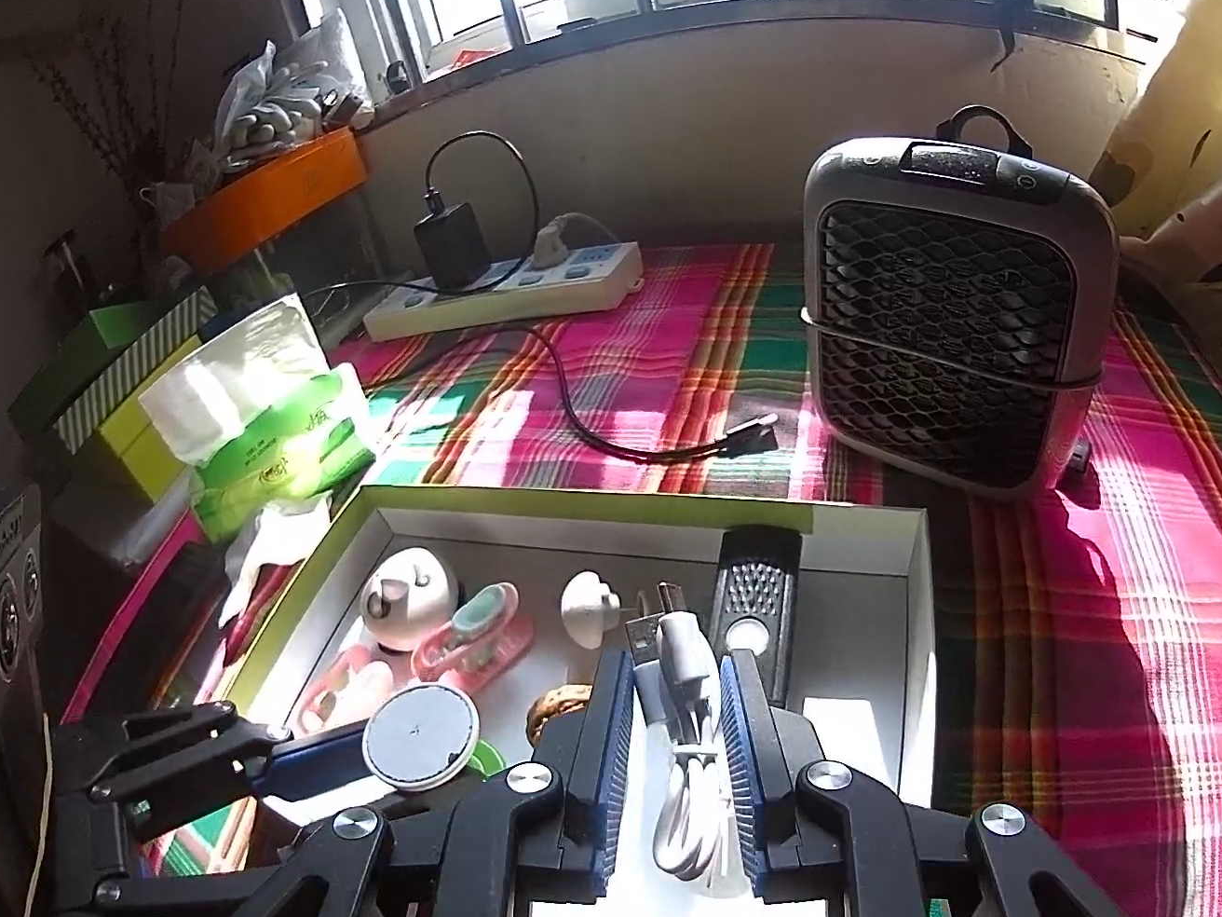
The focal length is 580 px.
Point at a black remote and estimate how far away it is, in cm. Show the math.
Location: (759, 555)
Edge pixels: (712, 610), (794, 618)
Span in the image = sqrt((794 - 712)^2 + (618 - 610)^2) = 82 px
Physical span: about 2.5 cm
Distance = focal length * physical span / span in the image = 580 * 2.5 / 82 = 17.7 cm
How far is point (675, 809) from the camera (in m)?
0.10
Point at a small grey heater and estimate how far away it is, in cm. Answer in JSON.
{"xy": [961, 273], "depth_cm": 15.5}
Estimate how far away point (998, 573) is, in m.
0.19
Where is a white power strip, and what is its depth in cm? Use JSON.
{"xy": [593, 278], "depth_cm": 38.0}
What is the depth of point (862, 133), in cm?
38.5
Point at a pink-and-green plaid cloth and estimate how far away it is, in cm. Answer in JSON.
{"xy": [1147, 664], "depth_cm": 14.8}
